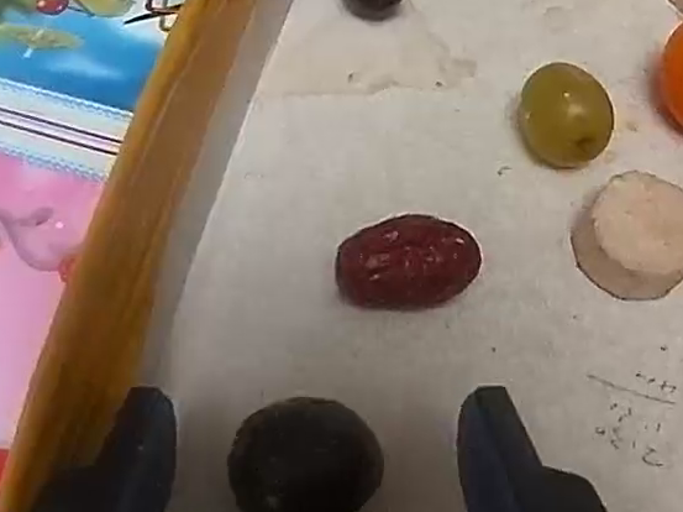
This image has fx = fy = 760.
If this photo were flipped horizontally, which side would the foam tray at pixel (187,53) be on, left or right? Right
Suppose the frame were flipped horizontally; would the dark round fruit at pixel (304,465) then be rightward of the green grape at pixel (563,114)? Yes
